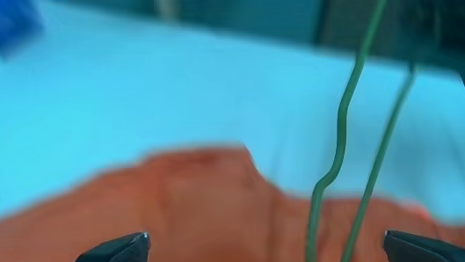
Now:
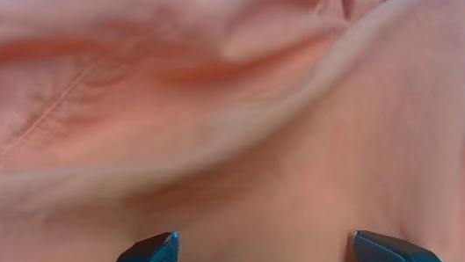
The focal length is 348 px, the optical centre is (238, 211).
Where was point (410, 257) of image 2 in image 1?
on the gripper
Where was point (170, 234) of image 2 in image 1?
on the gripper
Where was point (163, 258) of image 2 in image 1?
on the gripper
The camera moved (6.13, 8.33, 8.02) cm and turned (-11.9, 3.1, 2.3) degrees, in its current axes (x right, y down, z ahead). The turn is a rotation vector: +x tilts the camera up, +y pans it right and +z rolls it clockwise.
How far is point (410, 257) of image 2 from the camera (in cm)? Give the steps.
Same point in image 1: it moves with the camera, so can't triangulate
Depth ≈ 7.7 cm
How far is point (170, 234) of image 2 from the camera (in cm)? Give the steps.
Same point in image 1: it moves with the camera, so can't triangulate
Depth ≈ 8.7 cm
